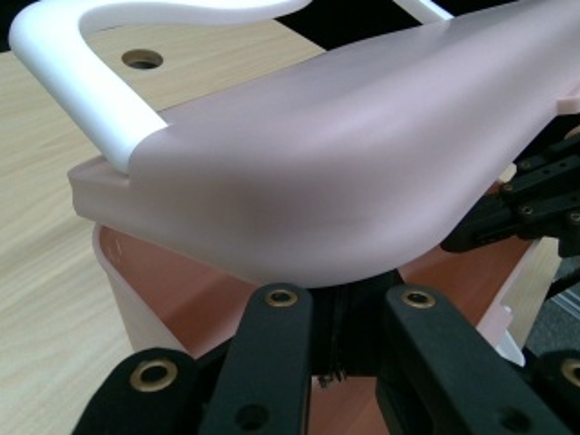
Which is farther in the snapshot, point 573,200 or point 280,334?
point 573,200

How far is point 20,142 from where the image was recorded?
364mm

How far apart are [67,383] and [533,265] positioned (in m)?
0.42

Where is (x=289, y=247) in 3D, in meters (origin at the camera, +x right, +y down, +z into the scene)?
(0.000, 0.006, 0.081)

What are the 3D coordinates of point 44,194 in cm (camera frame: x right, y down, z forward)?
(-20.8, -1.9, 33.1)

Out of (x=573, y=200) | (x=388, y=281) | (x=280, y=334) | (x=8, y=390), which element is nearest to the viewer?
(x=280, y=334)

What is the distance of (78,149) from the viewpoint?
37.1cm

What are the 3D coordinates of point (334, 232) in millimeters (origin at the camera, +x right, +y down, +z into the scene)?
(9, 3, 79)

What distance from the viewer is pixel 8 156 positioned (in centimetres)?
34.9

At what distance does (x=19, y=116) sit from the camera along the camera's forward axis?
384mm

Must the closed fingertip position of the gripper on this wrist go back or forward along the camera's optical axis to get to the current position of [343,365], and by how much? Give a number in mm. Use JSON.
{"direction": "back", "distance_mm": 29}

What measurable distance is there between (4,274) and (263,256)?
0.28 m

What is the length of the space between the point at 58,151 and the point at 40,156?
16 mm

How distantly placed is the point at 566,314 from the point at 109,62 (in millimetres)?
1395

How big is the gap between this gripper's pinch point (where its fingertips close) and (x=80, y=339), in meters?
0.23

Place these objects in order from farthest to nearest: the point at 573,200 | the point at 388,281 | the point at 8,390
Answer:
1. the point at 8,390
2. the point at 573,200
3. the point at 388,281

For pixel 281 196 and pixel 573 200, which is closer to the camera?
pixel 281 196

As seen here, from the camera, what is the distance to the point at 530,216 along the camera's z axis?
20.9 centimetres

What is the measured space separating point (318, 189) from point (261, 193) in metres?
0.01

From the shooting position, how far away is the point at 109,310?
27.9cm

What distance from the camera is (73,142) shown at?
37.5cm

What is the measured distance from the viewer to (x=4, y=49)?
1436 mm

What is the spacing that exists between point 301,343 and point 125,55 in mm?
533

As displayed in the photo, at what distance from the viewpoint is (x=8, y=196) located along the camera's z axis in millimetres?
323

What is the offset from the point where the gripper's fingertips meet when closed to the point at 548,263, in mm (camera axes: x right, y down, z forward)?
(254, 41, 286)

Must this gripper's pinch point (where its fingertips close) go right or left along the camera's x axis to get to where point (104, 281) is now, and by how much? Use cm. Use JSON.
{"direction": "left", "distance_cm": 14.9}

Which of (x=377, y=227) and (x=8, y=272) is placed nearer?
(x=377, y=227)
